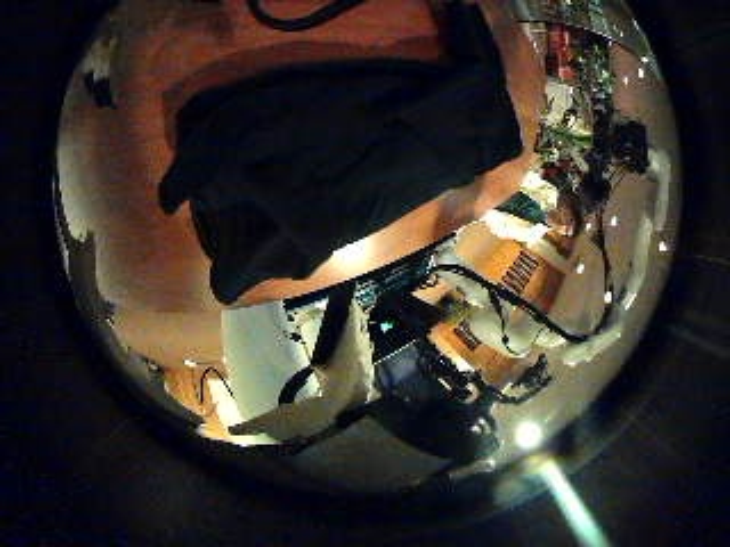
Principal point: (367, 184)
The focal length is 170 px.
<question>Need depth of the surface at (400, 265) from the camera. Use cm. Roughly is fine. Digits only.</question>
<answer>45</answer>
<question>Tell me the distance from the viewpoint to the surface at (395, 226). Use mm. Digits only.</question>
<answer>276</answer>
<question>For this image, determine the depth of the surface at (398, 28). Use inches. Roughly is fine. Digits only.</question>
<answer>6</answer>
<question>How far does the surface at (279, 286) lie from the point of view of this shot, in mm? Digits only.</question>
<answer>208</answer>
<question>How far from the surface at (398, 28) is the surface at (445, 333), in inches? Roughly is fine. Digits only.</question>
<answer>217</answer>
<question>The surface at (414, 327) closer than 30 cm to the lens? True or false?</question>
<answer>false</answer>
